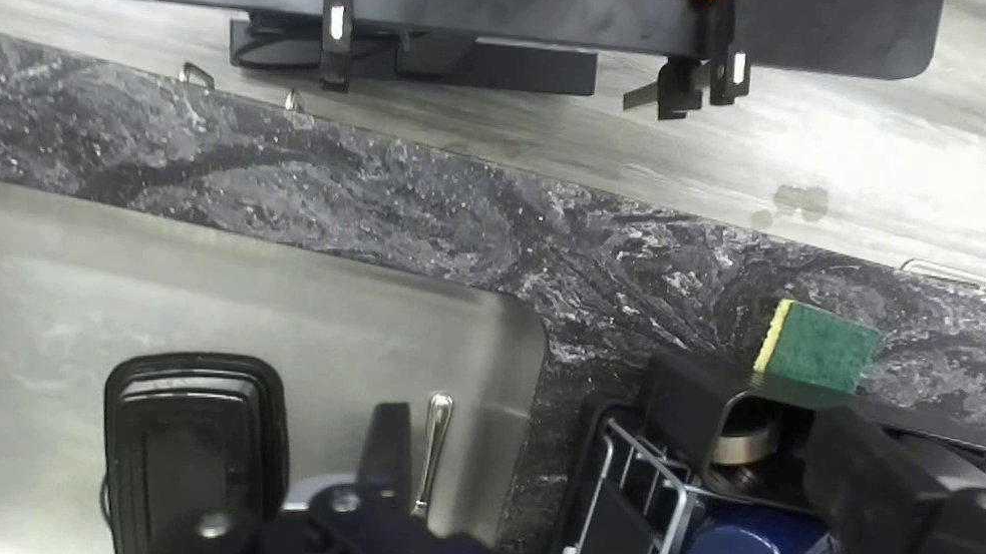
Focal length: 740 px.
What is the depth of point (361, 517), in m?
0.11
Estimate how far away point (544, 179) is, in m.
0.52
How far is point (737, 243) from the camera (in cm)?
54.5
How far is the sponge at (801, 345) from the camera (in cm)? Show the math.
Actual span ≈ 8.1 cm
Edge pixels: (767, 332), (863, 369)
Span in the image = √((863 − 767)² + (369 − 332)²) = 103 px
Distance from the camera = focal length × actual span / span in the image = 740 × 8.1 / 103 = 58.2 cm
